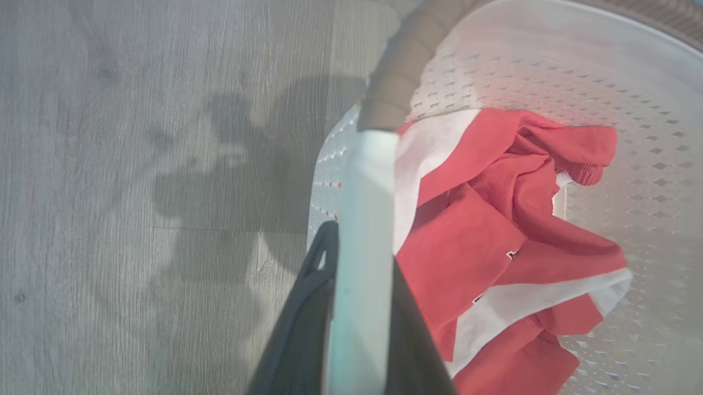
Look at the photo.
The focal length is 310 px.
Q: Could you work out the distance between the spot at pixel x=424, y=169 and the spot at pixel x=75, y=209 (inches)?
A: 14.1in
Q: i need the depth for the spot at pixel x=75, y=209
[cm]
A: 32.0cm
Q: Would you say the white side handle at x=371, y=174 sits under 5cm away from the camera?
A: No
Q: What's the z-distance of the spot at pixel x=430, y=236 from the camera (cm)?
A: 18.8cm
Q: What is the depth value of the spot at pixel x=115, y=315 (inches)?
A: 13.2in
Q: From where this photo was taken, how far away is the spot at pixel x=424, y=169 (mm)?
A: 186mm
